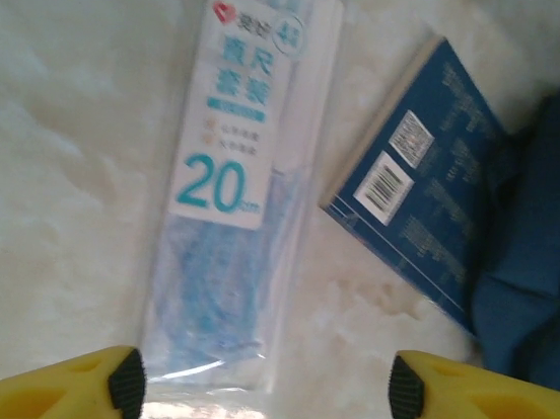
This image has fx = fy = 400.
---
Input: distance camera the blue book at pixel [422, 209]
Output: The camera is 10.2 inches from the blue book at pixel [422, 209].
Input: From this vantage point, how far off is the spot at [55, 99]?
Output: 6.4 inches.
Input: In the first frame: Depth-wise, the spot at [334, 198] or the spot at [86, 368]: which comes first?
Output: the spot at [86, 368]
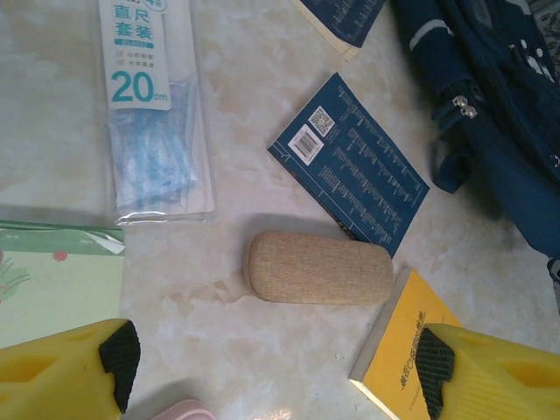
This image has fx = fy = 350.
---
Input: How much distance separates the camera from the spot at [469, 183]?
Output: It's 19.7 inches away.
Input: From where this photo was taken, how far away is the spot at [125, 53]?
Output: Depth: 10.8 inches.
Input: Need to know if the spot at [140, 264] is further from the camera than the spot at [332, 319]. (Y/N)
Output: N
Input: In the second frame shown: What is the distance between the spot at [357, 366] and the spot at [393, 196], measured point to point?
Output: Around 7.4 inches, point to point.
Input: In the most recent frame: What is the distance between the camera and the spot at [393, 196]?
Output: 15.4 inches or so.
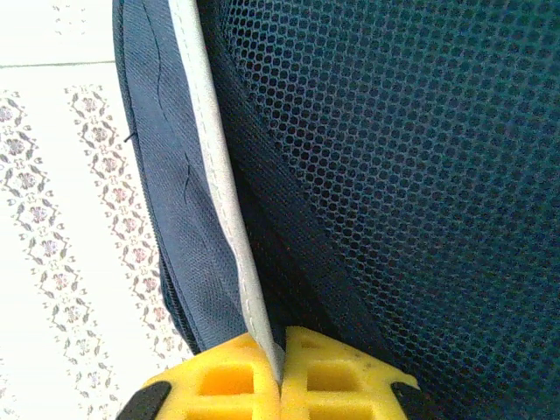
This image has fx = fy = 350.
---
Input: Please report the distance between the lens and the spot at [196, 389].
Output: Approximately 2.5 inches.
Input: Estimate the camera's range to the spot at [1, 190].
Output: About 22.0 inches.
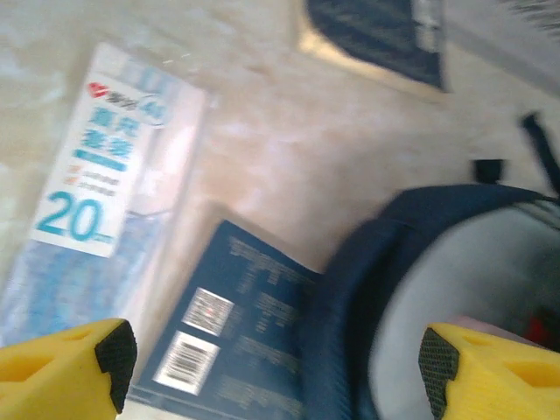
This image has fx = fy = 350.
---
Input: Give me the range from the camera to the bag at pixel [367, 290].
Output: Estimated at 9.1 inches.
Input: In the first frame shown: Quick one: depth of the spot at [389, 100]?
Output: About 9.5 inches.
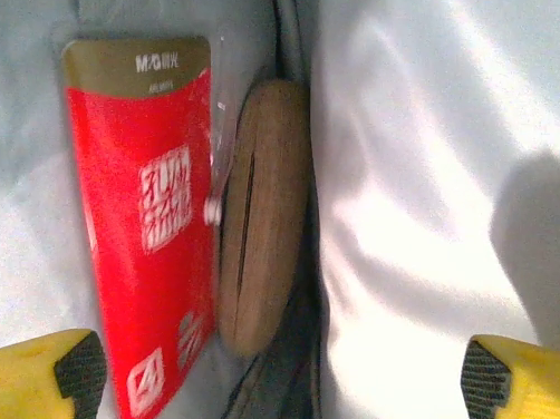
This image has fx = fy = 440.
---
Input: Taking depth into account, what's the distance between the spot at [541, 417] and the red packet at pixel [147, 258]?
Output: Roughly 5.7 inches in a straight line.
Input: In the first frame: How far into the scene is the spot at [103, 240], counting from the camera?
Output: About 7.0 inches.
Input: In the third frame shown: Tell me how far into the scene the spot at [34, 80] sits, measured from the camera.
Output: The camera is 23.4 inches from the spot at [34, 80].
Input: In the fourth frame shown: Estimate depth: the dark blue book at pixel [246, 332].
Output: I'd estimate 9.6 inches.
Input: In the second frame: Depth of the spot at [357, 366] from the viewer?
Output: 13.2 inches.
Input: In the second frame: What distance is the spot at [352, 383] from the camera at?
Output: That's 13.2 inches.
